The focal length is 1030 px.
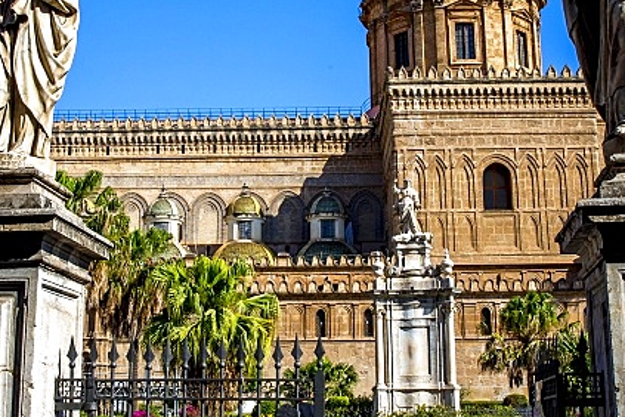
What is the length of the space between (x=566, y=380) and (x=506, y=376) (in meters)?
32.4

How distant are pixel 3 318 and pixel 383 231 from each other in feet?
145

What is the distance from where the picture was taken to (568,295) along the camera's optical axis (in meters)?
38.3

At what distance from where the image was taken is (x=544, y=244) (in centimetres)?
4438

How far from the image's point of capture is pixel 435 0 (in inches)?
1970

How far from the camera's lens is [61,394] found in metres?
5.72

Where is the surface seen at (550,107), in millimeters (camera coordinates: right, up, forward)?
(10559, 4512, 46020)

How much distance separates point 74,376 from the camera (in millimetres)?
5779

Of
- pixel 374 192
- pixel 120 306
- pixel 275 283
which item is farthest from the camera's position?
pixel 374 192

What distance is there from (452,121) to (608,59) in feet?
134

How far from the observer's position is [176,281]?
26670mm

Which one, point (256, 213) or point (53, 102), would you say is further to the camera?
point (256, 213)

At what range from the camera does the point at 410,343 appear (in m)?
31.4

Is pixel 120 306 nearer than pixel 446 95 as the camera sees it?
Yes

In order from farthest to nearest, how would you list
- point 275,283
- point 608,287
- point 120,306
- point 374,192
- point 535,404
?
point 374,192, point 275,283, point 120,306, point 535,404, point 608,287

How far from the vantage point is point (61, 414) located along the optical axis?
5.74 m

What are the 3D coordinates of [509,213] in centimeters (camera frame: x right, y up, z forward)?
(851, -21, 4502)

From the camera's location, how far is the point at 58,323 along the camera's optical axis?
584 cm

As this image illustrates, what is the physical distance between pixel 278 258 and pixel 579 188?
525 inches

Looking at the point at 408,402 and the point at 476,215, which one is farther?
the point at 476,215

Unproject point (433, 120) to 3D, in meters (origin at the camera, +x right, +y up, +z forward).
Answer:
(5.41, 3.94, 46.18)

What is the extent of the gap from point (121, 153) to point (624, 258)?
47832mm

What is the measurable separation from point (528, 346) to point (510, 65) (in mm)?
21244
